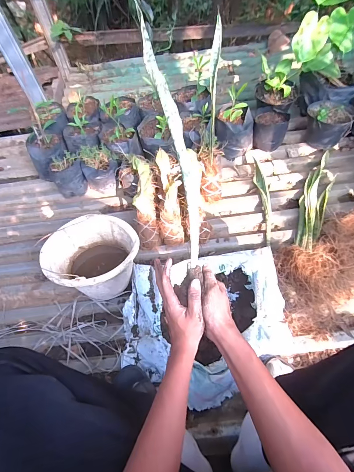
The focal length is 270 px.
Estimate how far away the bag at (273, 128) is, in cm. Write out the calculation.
Opposite edges: (271, 109), (271, 152)
True span ≈ 17.0 cm
Apparent span = 152 − 109 = 43 px
Distance = focal length × true span ÷ apparent span = 270 × 17.0 ÷ 43 = 106.7 cm
